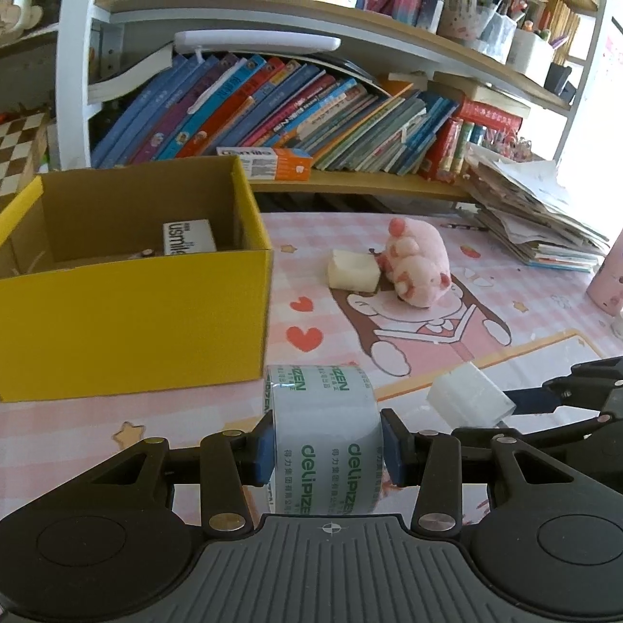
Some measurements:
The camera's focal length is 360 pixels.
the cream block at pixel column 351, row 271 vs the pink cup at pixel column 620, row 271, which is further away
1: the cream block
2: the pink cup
2
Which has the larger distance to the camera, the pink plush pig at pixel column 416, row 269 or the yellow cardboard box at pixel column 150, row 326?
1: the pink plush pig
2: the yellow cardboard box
1
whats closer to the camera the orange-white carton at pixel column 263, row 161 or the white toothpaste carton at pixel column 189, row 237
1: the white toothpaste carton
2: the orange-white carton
1
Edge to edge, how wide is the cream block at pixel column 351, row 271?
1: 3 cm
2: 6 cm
2
